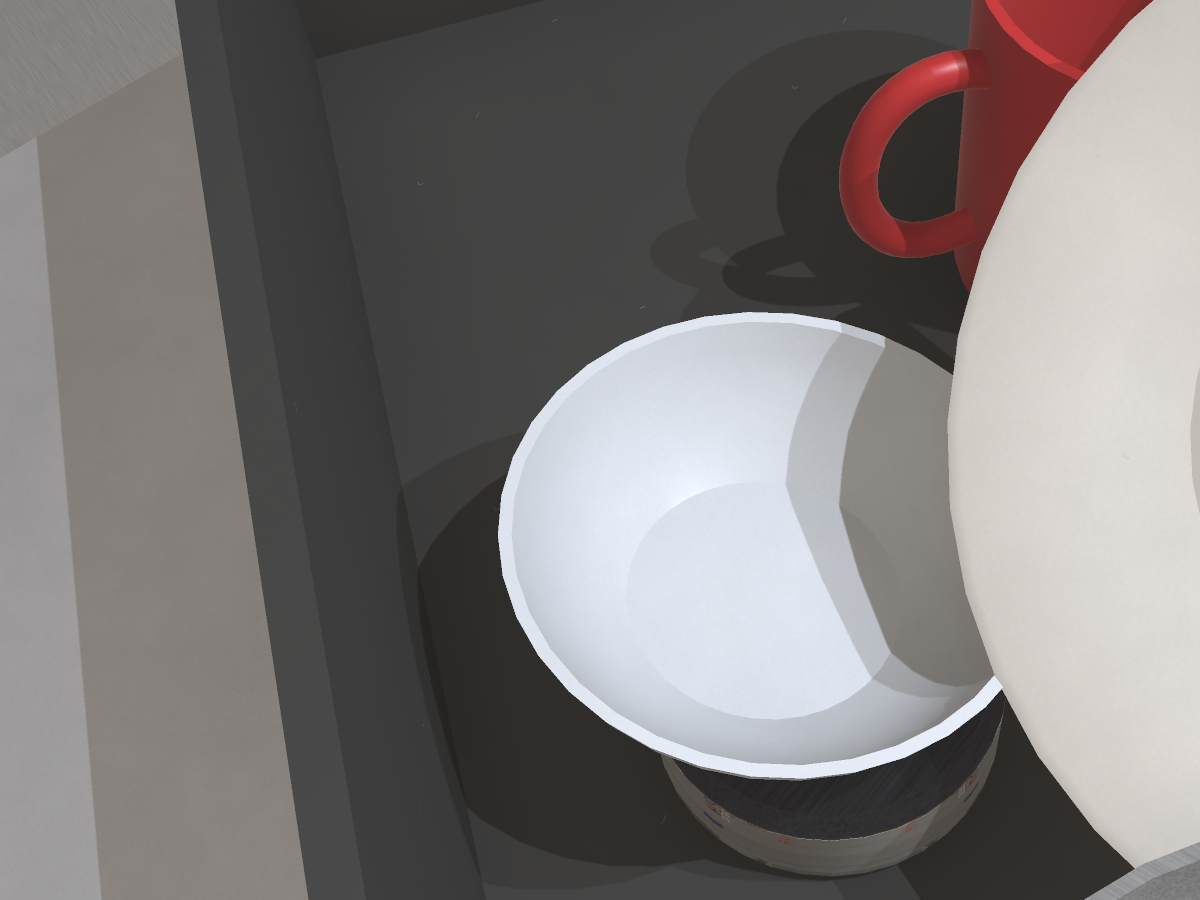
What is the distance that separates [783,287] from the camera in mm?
525

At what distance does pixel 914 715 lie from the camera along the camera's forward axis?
0.394 meters

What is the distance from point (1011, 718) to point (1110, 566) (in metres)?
0.082

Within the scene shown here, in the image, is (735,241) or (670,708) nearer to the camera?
(670,708)

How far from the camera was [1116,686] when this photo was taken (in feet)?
1.218

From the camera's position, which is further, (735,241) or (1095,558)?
(735,241)

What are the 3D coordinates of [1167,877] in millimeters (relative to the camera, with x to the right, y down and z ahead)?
(99, 75, 318)

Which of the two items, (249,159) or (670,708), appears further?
(670,708)

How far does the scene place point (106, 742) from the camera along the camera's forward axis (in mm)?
478

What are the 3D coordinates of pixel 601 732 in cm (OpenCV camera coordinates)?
(0.0, 7.2, 46.0)

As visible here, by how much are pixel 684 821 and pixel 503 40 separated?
27.1cm

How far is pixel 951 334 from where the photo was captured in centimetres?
51.0

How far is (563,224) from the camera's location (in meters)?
0.546

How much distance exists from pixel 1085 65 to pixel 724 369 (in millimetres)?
162

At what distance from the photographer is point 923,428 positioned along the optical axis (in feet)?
1.420

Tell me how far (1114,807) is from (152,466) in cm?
28.9

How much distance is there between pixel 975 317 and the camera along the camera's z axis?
15.39 inches
